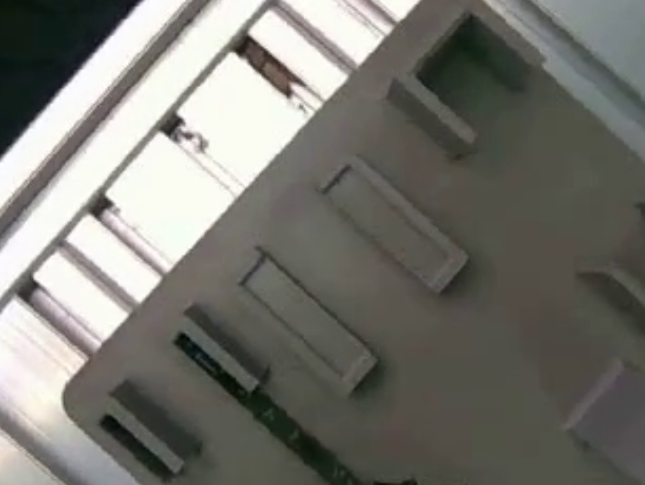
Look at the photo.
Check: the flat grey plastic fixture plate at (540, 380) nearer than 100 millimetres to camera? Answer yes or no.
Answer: no
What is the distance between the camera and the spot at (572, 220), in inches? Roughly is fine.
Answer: 12 inches, roughly.
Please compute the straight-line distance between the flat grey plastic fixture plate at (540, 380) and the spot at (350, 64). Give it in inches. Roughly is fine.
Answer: It's about 5 inches.
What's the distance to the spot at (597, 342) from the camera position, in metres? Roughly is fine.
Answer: About 0.30 metres from the camera.
